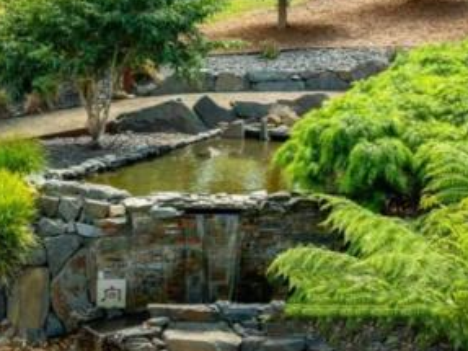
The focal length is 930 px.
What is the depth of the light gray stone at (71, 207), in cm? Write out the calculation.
Opposite edges: (69, 196), (69, 222)
Real size ~ 21.8 cm
Apparent size = 222 - 196 = 26 px
Distance from the camera = focal length * real size / apparent size = 930 * 21.8 / 26 = 779.8 cm
